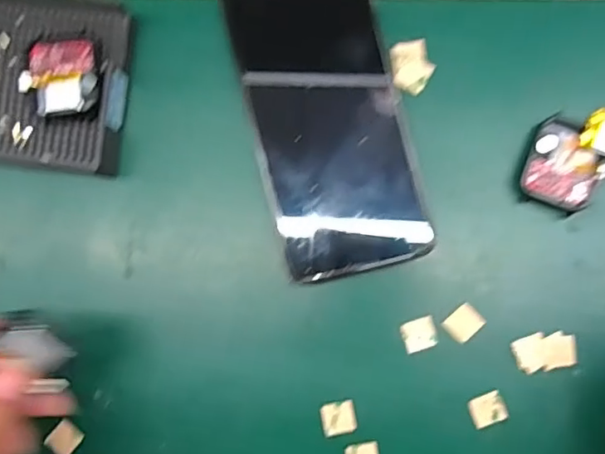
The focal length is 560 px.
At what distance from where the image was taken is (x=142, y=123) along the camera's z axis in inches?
12.32

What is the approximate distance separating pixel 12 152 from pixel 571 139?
0.294 meters

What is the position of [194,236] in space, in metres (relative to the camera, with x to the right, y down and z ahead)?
(-0.058, 0.006, 0.304)

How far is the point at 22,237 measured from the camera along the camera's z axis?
1.028ft

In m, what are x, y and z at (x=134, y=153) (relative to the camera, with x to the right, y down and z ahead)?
(-0.092, -0.040, 0.310)

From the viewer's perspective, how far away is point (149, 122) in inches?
12.32

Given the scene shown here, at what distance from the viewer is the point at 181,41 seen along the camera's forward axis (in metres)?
0.316

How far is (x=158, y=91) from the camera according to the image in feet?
1.033

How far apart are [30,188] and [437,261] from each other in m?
0.226

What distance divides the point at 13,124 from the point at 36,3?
6.7 centimetres

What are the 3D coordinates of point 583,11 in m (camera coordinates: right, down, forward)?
(0.151, -0.115, 0.306)

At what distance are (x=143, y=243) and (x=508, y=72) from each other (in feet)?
0.715

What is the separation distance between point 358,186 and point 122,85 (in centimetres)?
13.6

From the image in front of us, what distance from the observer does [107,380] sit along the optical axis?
0.997ft

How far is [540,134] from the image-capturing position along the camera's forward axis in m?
0.290

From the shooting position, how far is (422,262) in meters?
0.293

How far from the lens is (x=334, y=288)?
29.7cm

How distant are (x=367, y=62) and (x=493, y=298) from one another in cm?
14.0
